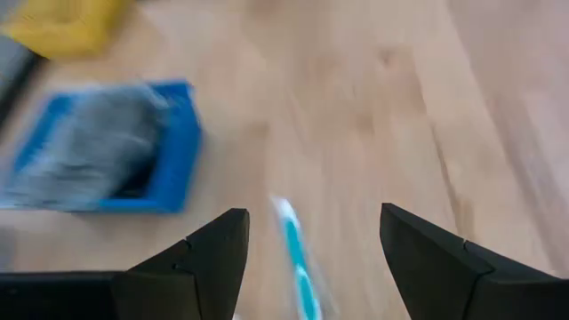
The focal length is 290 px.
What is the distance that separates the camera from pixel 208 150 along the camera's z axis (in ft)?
0.94

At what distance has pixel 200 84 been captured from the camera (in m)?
0.34

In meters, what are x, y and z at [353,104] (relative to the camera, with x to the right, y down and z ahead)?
(0.064, -0.056, 0.276)

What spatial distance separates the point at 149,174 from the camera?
23.2 centimetres

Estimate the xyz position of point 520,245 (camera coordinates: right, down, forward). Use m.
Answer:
(0.156, 0.055, 0.190)

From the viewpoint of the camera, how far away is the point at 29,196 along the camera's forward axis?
21.7cm

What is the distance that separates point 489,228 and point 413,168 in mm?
66

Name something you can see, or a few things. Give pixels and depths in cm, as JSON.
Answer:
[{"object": "teal sachet", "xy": [293, 253], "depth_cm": 21.9}]

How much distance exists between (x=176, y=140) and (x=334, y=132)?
5.38 inches

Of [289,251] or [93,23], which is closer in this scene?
[289,251]

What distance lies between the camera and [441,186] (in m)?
0.22

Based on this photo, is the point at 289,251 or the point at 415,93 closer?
the point at 289,251

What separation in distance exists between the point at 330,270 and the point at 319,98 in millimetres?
164

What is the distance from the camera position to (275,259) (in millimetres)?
220

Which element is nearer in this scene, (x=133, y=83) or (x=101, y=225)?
(x=101, y=225)

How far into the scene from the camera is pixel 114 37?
0.42 metres

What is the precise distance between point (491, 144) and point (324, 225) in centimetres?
14.9

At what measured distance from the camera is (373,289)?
0.20 metres
